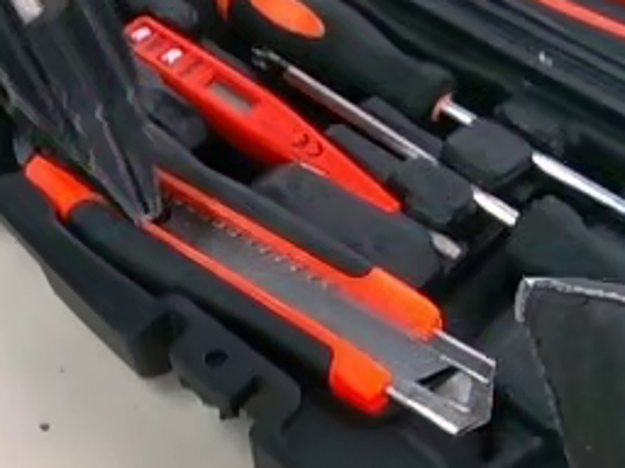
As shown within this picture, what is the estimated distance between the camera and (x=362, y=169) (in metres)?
0.266

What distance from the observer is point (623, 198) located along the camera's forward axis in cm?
26.8

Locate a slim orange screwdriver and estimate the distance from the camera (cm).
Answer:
(223, 110), 27.2 cm

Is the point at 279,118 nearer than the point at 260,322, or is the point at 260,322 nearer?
the point at 260,322

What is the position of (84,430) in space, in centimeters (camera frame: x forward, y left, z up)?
(22.9, 5.5, -4.8)

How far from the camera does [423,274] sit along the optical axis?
245mm

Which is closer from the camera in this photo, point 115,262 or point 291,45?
point 115,262

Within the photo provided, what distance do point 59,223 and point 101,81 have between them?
39 millimetres

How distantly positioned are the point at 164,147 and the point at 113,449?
8.1 cm

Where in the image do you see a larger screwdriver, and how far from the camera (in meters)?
(369,49), 0.289 meters

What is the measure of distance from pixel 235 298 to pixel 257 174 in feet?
0.179

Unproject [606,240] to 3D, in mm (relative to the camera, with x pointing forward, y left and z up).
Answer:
(251, -72, -2)

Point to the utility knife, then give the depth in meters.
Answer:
(247,283), 0.230 meters

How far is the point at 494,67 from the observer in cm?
28.8

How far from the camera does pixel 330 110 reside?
0.925ft

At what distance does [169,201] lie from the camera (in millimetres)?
248

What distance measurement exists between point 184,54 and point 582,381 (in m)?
0.213

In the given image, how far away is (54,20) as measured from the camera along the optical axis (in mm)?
225

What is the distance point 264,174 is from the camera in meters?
0.270
